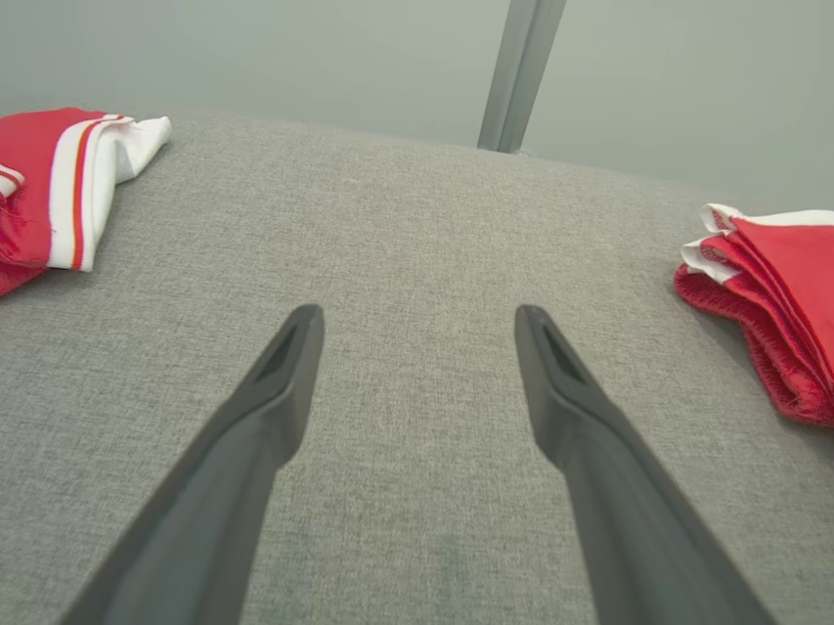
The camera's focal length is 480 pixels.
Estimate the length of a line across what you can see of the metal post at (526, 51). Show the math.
True size ≈ 6.8 cm
Edges: (501, 44), (547, 58)
Apparent size = √((547 − 501)² + (58 − 44)²) = 48 px
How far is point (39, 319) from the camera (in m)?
0.197
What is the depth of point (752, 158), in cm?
73.9
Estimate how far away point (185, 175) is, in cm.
29.6
